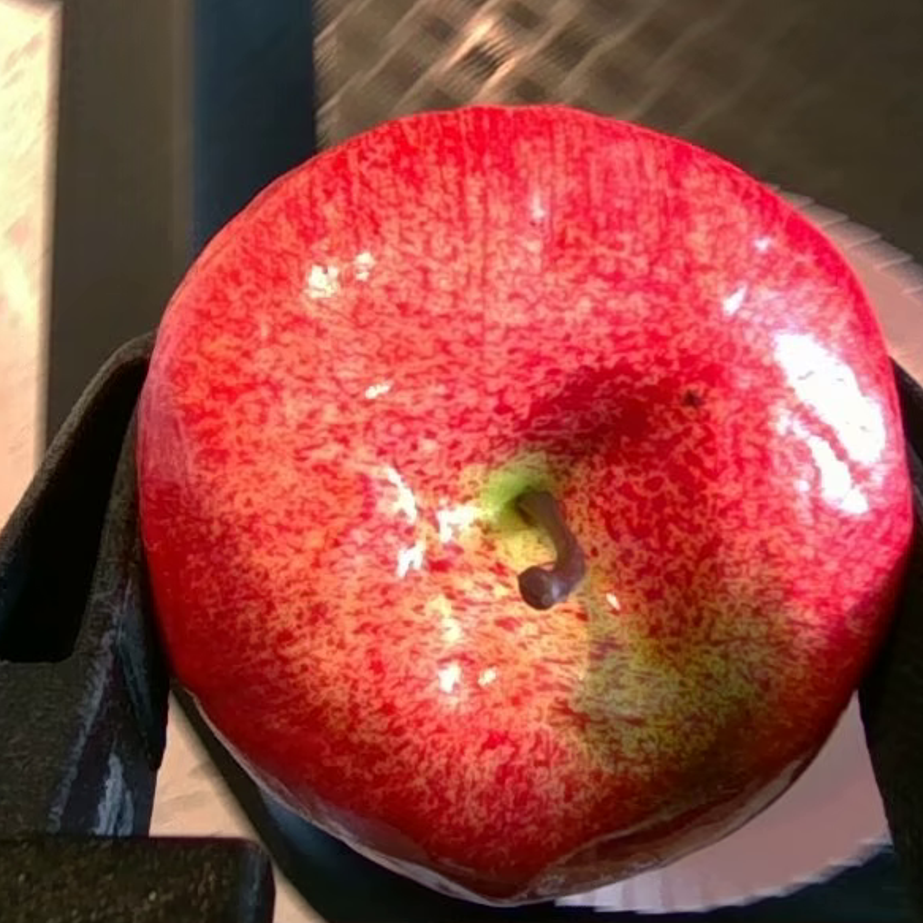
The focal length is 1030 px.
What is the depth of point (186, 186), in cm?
16.3
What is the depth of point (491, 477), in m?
0.080
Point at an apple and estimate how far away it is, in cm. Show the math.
Location: (529, 486)
Edge pixels: (147, 557), (903, 442)
Apparent span = √((903 - 147)² + (557 - 442)²) = 765 px
Real span ≈ 6.3 cm
Depth = focal length · real span / apparent span = 1030 · 6.3 / 765 = 8.5 cm
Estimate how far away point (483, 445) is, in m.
0.080
